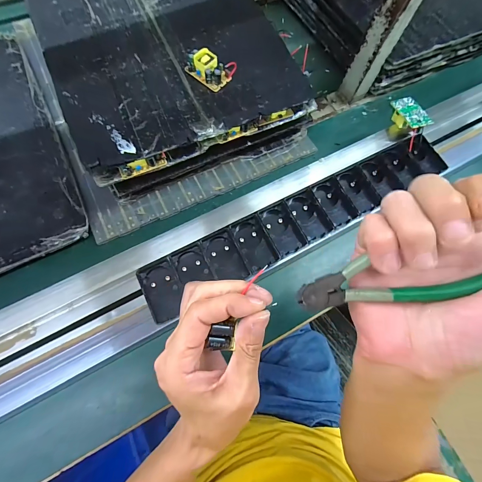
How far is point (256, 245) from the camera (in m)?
0.341
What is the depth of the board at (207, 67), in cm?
38.6
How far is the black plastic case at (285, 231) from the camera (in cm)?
36.2
